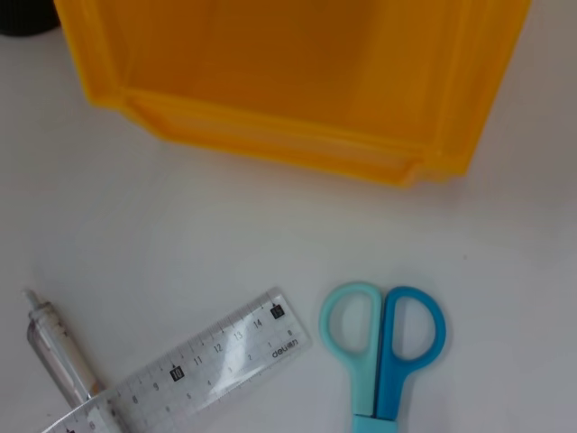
**Judging by depth only, is point (299, 124) nearer to the viewer than point (407, 25)?**
Yep

**depth from camera for point (361, 130)**
About 254 millimetres

**Camera-to-point (248, 199) range?**
About 256 millimetres

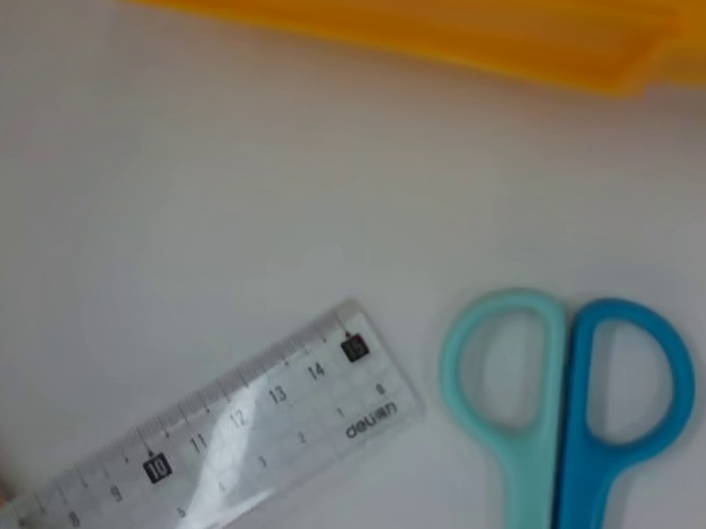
**depth from camera for point (130, 119)**
About 233 millimetres

**Camera-to-point (523, 237) range?**
About 221 millimetres

